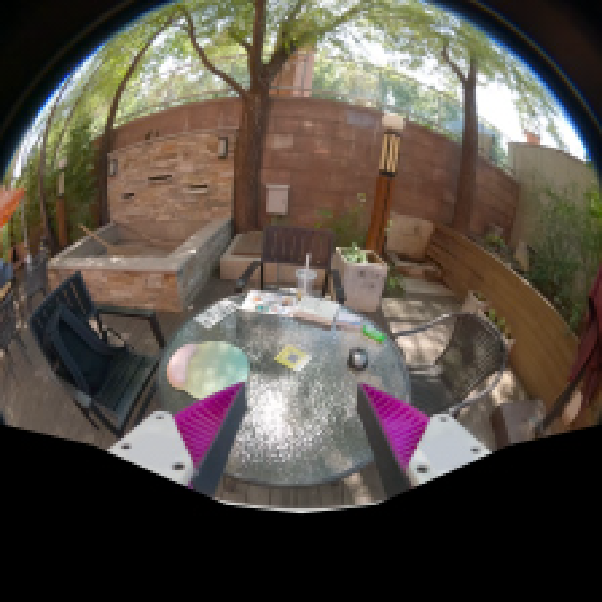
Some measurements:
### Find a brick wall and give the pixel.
column 296, row 162

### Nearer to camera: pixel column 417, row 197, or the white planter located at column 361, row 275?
the white planter located at column 361, row 275

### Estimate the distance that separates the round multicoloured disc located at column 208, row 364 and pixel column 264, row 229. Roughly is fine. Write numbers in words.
one hundred eleven centimetres

